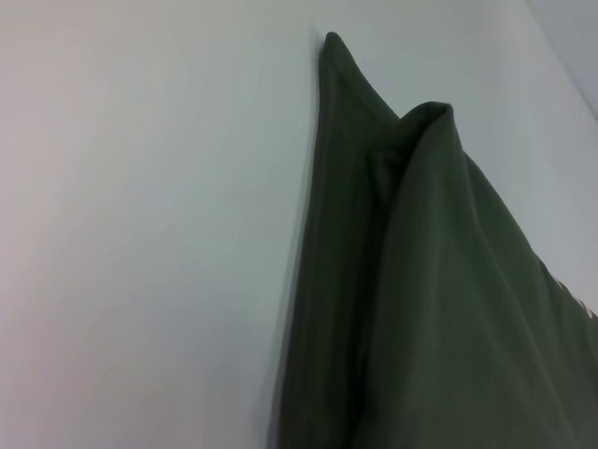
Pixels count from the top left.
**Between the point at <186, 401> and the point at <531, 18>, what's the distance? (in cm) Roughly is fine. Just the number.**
96

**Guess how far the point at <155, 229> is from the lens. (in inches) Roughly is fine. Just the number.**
7

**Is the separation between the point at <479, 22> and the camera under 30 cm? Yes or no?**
No.

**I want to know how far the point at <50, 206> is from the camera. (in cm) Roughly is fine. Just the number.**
16

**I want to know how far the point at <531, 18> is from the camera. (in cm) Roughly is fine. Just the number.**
93

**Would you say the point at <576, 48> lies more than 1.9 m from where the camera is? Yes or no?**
No.

